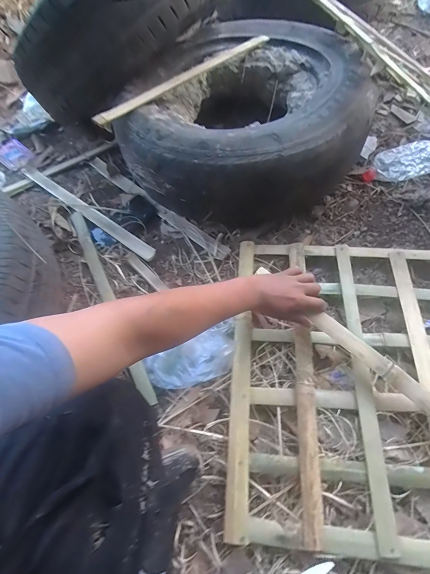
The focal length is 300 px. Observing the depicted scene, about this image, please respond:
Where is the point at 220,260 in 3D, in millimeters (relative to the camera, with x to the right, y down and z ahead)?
(13, -57, 646)

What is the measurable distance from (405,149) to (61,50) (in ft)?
2.697

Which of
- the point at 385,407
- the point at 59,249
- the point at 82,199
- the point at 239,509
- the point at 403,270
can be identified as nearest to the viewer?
the point at 239,509

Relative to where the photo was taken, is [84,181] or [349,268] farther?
[84,181]

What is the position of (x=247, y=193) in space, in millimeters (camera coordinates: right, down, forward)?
(62, -178, 561)

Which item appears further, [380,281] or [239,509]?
[380,281]

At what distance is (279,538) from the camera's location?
1.346ft

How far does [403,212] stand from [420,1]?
3.188 feet

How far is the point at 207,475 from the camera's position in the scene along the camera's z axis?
486mm

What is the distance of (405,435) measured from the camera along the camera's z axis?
465 millimetres

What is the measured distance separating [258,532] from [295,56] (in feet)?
3.123

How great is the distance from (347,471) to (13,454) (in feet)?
1.445

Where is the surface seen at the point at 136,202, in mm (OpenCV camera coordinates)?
(-206, -221, 775)

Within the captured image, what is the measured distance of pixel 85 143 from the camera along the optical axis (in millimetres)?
919

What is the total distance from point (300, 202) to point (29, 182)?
739 mm

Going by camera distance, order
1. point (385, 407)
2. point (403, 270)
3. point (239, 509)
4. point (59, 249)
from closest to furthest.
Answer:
point (239, 509)
point (385, 407)
point (403, 270)
point (59, 249)

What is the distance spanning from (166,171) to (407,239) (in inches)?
21.37

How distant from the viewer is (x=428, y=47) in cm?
95.6

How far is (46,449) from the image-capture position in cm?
33.5

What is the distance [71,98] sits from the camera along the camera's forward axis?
706 millimetres

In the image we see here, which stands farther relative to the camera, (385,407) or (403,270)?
(403,270)

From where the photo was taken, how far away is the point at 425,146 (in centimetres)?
73.1

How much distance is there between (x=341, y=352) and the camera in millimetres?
529
